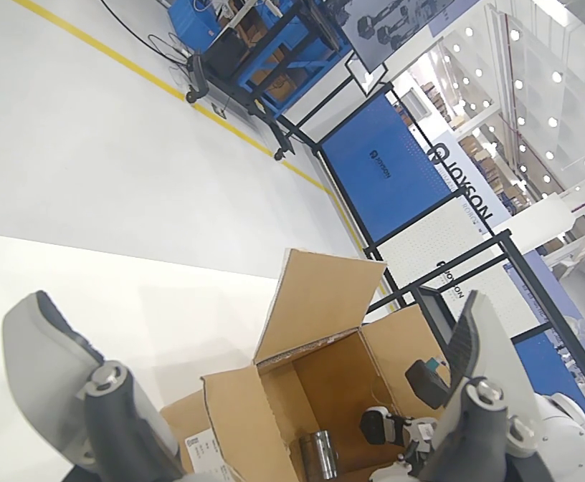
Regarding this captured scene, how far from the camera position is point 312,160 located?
13.147 feet

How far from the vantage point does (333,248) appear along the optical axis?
303.3cm

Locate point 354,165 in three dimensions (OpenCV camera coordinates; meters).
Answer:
(0.683, -0.823, 3.867)

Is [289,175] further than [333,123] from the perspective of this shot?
No

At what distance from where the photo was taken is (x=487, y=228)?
2.975 metres

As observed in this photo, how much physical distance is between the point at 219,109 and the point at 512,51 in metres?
4.933

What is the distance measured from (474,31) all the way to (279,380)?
6238 mm

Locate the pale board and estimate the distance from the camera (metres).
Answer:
(426, 242), 3.266 metres

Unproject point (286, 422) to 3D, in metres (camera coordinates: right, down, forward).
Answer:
(-0.010, 0.297, 0.532)

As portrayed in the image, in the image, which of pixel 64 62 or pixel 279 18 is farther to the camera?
pixel 279 18

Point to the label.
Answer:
[206, 450]

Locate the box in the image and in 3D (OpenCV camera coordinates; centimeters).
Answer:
[328, 377], at (6.5, 24.6, 59.8)

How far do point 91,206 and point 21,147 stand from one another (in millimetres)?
307

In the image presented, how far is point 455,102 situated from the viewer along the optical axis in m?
5.840

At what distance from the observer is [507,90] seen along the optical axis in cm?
552.3

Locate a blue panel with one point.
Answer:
[389, 172]

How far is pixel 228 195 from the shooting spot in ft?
7.203

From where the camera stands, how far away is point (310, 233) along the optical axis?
2824 mm

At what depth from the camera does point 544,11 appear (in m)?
4.449

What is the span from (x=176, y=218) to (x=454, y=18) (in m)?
3.309

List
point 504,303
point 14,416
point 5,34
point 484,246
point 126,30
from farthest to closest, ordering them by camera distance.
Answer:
point 504,303, point 126,30, point 5,34, point 484,246, point 14,416
